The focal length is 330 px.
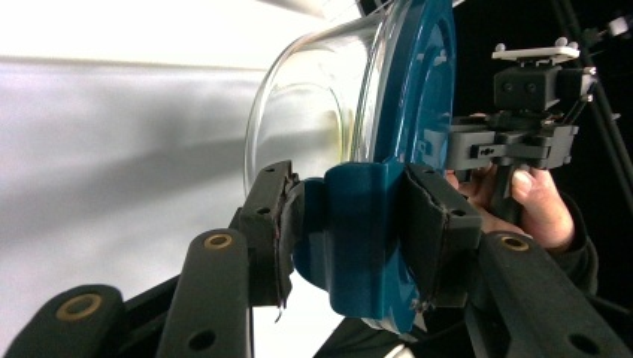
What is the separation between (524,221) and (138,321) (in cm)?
28.9

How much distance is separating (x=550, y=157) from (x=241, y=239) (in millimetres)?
234

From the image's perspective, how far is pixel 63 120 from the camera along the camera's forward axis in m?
0.177

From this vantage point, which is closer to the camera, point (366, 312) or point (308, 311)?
point (366, 312)

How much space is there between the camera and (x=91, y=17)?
0.632 feet

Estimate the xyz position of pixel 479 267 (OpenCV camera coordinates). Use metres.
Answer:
(0.034, 0.019, 0.068)

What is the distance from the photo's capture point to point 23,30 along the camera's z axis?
0.163 meters

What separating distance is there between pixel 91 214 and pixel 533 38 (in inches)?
49.33

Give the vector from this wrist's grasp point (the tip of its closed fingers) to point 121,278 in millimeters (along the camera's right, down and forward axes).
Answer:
(-116, 47, 62)

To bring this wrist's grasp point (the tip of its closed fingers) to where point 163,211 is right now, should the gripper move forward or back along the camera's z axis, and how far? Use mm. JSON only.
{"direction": "forward", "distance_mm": 91}

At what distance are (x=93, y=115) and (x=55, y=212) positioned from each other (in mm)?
61

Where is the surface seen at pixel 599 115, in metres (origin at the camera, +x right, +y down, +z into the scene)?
(0.847, -0.191, 0.964)

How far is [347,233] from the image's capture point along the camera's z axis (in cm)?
9.4

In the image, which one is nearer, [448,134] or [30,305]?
[30,305]

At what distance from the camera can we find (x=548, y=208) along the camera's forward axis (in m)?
0.246

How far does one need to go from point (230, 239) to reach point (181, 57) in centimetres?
21.2

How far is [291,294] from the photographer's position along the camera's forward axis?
0.267m

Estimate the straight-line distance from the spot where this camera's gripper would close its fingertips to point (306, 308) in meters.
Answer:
0.192

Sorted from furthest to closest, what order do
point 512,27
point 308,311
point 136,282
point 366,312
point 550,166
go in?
point 512,27 → point 308,311 → point 550,166 → point 136,282 → point 366,312

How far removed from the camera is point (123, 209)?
0.187 metres

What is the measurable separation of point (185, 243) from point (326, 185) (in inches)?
5.93

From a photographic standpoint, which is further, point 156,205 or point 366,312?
point 156,205

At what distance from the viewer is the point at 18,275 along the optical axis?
144 mm

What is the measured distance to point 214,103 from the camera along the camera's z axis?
26.6cm

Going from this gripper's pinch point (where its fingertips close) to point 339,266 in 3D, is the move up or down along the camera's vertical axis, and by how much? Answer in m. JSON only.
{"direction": "down", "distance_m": 0.019}

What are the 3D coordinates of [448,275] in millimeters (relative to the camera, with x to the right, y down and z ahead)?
(31, 22, 75)

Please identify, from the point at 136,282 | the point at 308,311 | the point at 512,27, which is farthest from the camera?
the point at 512,27
